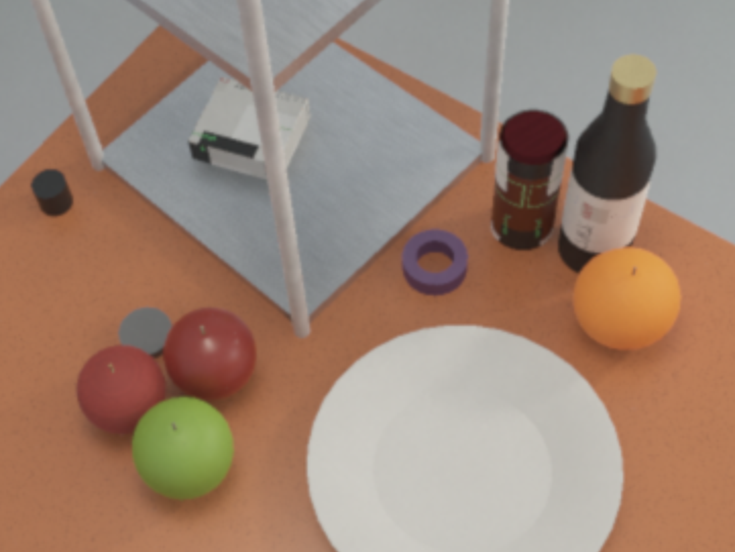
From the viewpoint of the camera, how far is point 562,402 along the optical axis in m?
1.036

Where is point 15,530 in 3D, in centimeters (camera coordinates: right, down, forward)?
(-28.3, 20.5, 100.5)

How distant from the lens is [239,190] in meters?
1.149

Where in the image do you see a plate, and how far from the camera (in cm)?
(465,469), 101.8 cm

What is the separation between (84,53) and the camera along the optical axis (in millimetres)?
2394

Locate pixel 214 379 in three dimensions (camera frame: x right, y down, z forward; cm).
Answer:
(-12.1, 8.2, 101.0)

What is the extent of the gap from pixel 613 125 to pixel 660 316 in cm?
16.1

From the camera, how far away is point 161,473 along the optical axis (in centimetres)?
96.3

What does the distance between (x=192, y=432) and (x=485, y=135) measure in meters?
0.377

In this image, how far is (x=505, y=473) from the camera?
1.016m

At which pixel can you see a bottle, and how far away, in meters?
(611, 168), 0.981 meters

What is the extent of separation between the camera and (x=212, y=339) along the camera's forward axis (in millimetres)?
1010

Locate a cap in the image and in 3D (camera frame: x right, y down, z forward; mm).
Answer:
(51, 192), at (-283, -75, 1135)

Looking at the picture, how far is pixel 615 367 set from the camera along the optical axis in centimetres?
106.4

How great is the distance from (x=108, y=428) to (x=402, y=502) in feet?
0.785

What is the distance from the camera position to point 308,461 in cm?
100.9

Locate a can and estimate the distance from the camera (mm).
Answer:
[528,178], 1026 mm
